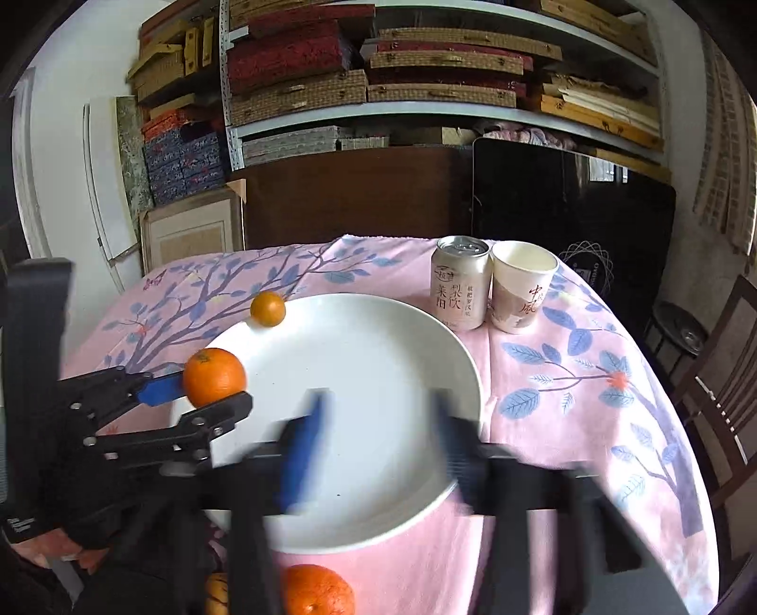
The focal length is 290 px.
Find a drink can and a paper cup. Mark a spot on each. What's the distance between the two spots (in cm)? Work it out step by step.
Drink can: pixel (460, 289), depth: about 27.5 cm
Paper cup: pixel (521, 289), depth: about 25.8 cm
Gap across the image: about 5.8 cm
Depth gap = 27.5 - 25.8 = 1.7 cm
Total distance = sqrt(gap across the image^2 + depth gap^2) = sqrt(5.8^2 + 1.7^2) = 6.0 cm
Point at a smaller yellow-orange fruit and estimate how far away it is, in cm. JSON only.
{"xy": [268, 309], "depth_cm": 27.7}
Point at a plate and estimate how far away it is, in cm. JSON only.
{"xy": [379, 355], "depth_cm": 27.6}
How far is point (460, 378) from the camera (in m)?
0.22
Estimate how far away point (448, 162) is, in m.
0.88
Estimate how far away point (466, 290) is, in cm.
27.5
